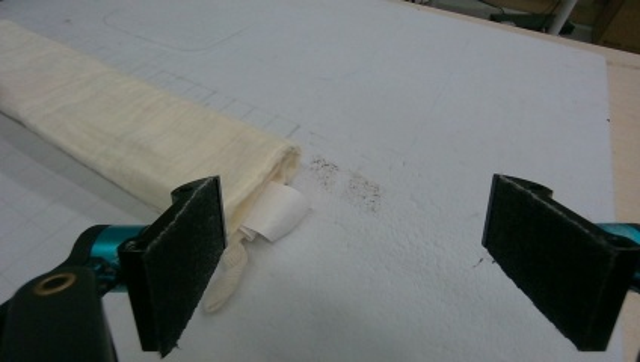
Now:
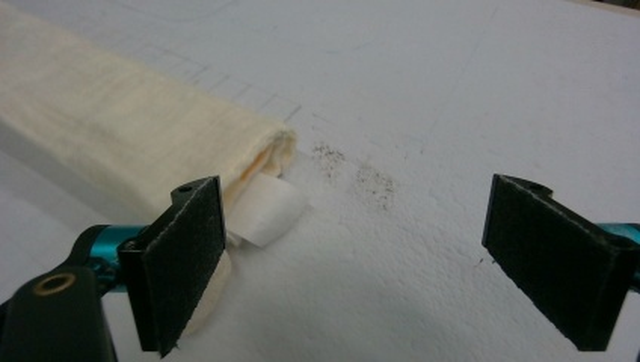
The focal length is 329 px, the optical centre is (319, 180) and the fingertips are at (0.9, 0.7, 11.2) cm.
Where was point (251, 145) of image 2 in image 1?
[268, 158]
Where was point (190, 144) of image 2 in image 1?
[217, 157]
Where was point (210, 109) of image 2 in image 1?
[230, 128]
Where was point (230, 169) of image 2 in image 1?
[253, 177]
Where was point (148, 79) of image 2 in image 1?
[173, 102]
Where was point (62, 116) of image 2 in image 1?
[103, 134]
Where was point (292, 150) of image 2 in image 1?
[296, 162]
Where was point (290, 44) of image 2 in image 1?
[288, 71]
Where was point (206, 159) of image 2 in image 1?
[231, 169]
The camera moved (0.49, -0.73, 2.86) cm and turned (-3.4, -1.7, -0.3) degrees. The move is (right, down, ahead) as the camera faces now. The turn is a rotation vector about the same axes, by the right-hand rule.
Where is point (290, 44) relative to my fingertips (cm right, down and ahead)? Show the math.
In image 1: (288, 71)
Lens distortion: small
With the camera's turn undone = (288, 71) rotated by (3.4, 1.7, 0.3) degrees = (298, 49)
Disparity in x = 298 - 290 = 8 px, too small to triangulate
Depth ≈ 24.6 cm
Right of the camera = (x - centre x) · depth / focal length = (290 - 319) · 24.6 / 329 = -2.2 cm
Down from the camera = (y - centre y) · depth / focal length = (44 - 180) · 24.6 / 329 = -10.2 cm
From the fingertips = (right, down, depth) - fingertips = (-2.2, -10.2, 24.6) - (0.9, 0.7, 11.2) = (-3.1, -10.9, 13.4) cm
Between the fingers? no
